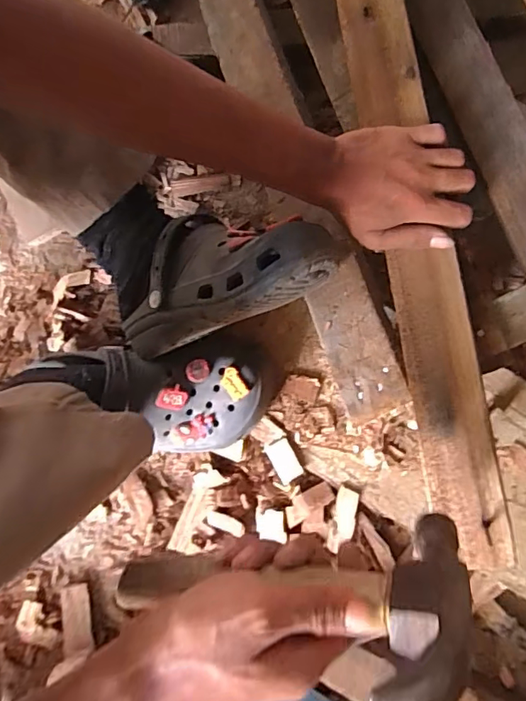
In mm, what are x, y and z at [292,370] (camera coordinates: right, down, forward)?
(38, 12, 536)

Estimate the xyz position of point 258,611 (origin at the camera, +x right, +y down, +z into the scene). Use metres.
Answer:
(0.005, 0.126, 0.303)

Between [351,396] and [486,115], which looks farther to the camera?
[351,396]

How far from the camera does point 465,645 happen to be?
0.277 metres

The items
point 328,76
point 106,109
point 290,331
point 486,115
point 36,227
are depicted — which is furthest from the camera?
point 36,227

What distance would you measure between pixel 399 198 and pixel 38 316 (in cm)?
45.2

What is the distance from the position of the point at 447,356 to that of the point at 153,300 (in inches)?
10.29

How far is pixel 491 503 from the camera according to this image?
382 mm

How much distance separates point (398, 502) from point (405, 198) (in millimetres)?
323

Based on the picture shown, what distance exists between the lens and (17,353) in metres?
0.624

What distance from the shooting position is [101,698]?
311mm

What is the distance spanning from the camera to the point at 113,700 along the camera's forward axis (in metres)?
0.310

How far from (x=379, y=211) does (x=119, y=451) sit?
247 mm

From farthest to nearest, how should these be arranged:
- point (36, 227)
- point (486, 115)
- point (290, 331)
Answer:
point (36, 227)
point (290, 331)
point (486, 115)

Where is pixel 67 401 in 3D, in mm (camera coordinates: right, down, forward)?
(-137, 25, 414)

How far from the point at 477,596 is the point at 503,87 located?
519 mm

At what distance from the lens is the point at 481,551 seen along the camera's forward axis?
39.2 centimetres

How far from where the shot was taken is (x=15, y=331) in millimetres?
622

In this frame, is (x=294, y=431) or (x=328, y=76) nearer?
(x=328, y=76)

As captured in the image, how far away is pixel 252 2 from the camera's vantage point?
42.6cm

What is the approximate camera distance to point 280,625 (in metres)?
0.303

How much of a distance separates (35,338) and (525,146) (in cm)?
56.5

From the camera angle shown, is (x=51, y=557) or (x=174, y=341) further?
(x=51, y=557)
